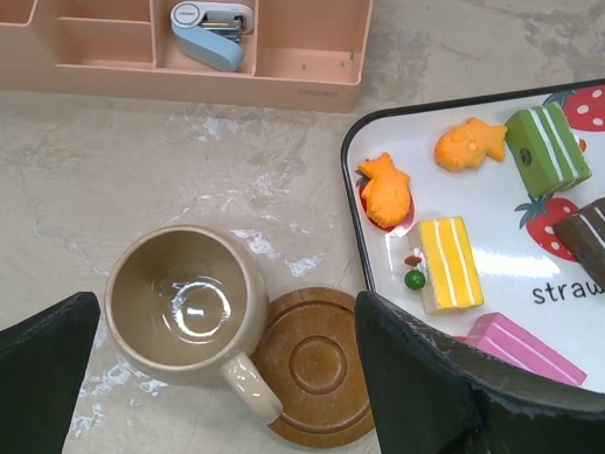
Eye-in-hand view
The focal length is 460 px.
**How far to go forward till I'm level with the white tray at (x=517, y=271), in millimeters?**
120 mm

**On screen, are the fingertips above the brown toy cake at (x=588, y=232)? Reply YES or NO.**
NO

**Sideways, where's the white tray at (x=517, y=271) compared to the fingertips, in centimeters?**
right: 21.0 cm

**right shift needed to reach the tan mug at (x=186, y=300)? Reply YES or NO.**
NO

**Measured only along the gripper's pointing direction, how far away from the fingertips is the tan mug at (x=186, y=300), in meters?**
0.105 m

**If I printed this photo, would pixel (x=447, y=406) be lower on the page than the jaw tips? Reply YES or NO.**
YES

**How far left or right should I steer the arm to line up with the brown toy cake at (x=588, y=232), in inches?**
right: 9.9 in

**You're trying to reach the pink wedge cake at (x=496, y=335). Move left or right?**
right

